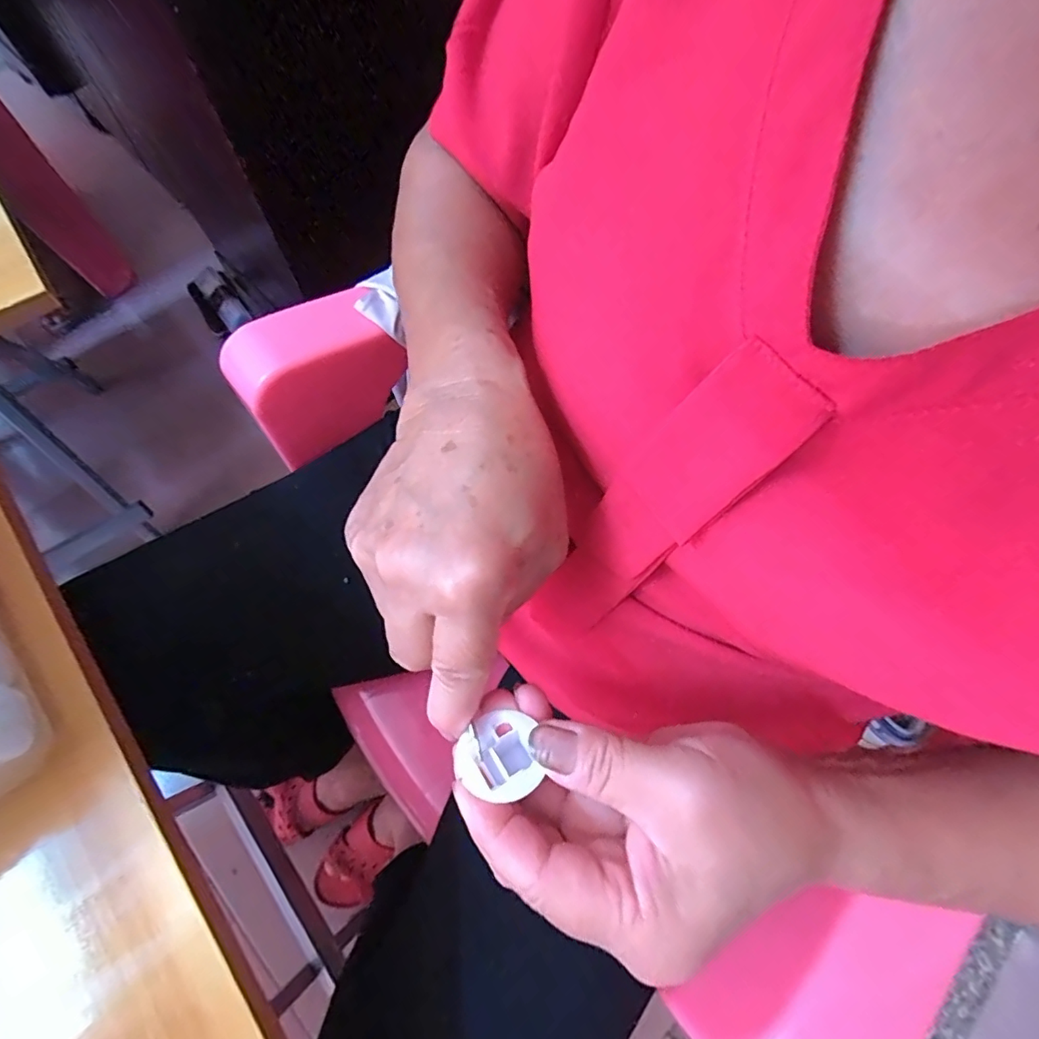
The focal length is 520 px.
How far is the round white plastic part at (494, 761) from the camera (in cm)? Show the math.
Edge pixels: (500, 707), (500, 804)
Real size ≈ 3.6 cm
Size in the image = 804 - 707 = 97 px
Depth = focal length · real size / size in the image = 520 · 3.6 / 97 = 19.3 cm
